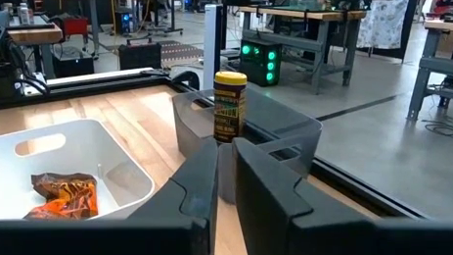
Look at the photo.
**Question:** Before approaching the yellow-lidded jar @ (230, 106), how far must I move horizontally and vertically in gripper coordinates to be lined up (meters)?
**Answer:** right: 0.053 meters / down: 0.133 meters

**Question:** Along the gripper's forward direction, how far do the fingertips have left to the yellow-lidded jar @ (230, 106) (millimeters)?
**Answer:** 381 millimeters

